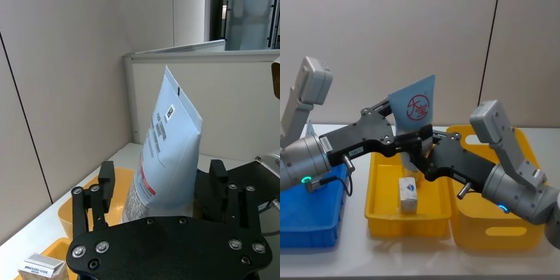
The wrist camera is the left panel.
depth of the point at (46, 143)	23 in
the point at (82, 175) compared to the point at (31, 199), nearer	The point at (31, 199)
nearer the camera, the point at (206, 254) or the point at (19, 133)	The point at (206, 254)
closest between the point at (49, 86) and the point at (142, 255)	The point at (142, 255)
